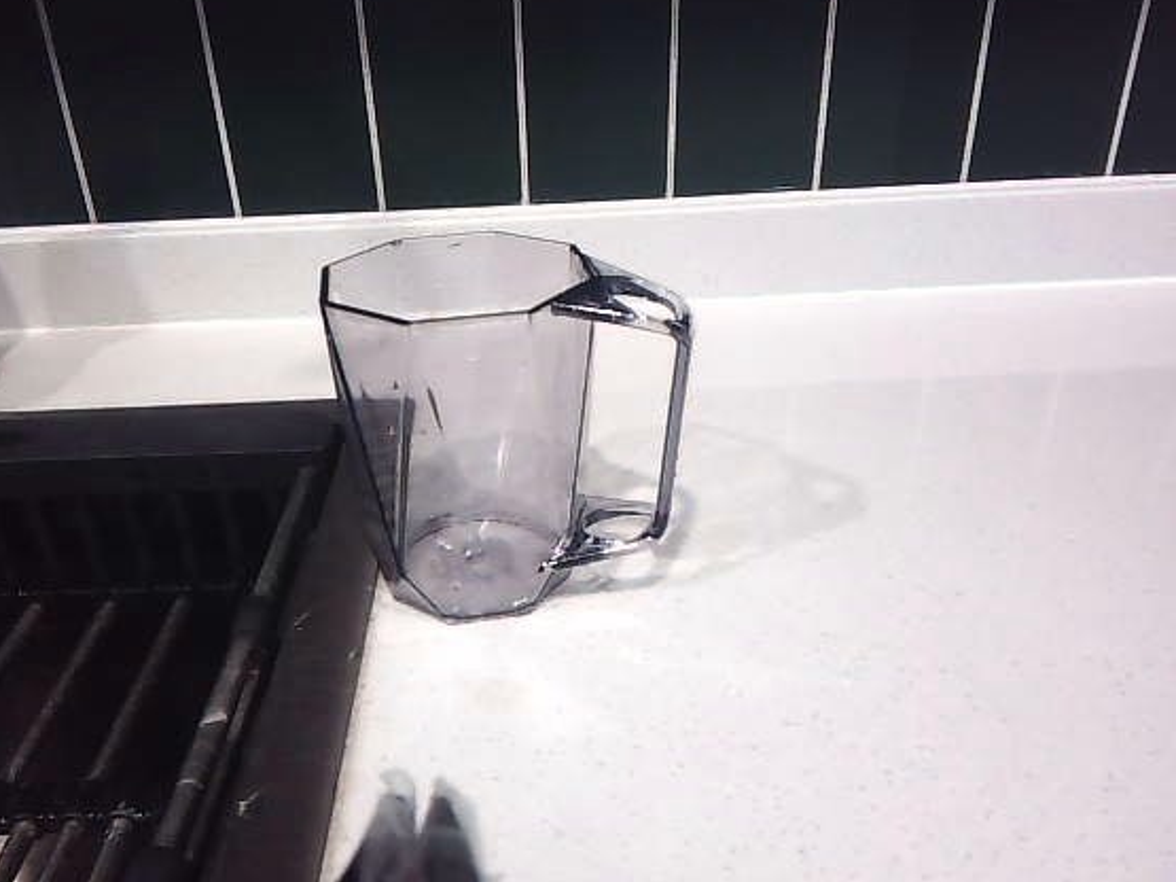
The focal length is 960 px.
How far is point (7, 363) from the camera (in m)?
0.499
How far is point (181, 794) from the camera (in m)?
0.248
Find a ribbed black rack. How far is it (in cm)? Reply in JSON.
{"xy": [13, 721], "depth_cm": 35.8}
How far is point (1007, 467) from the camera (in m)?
0.364
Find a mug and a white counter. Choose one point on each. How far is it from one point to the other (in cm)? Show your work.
Mug: at (488, 422), depth ~ 26.4 cm
White counter: at (880, 637), depth ~ 28.3 cm
Gap across the image ~ 13.0 cm
Depth gap = 28.3 - 26.4 = 1.9 cm
Distance = sqrt(gap across the image**2 + depth gap**2) = sqrt(13.0**2 + 1.9**2) = 13.1 cm
